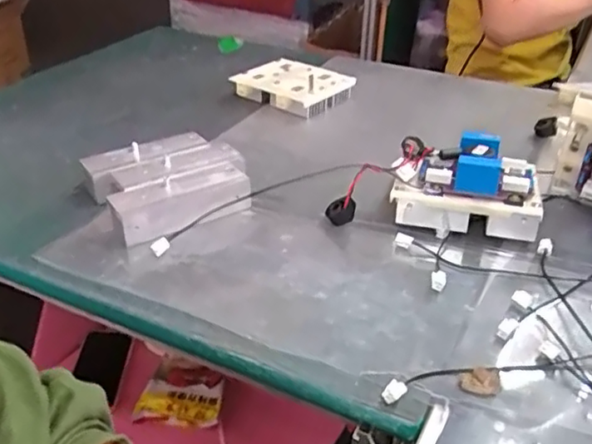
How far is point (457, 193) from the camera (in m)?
0.529
